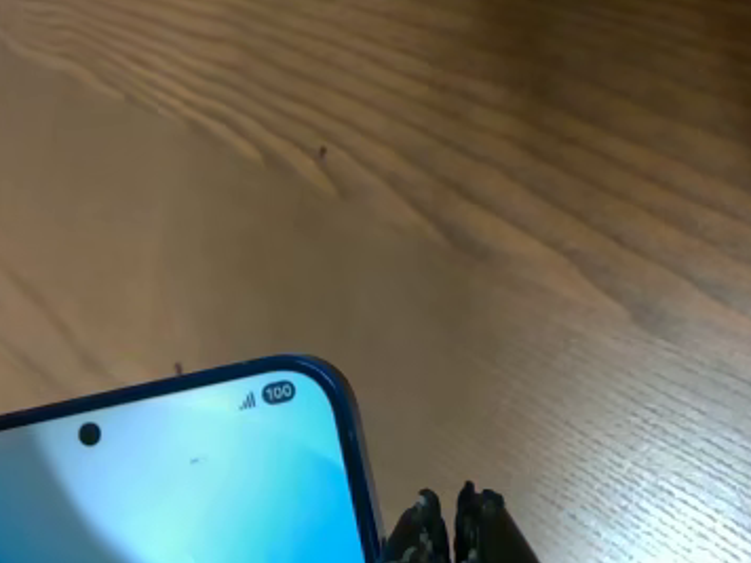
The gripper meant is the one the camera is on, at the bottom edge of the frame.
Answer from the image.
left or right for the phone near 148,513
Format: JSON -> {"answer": "left"}
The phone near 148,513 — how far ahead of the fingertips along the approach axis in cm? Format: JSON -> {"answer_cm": 0.6}
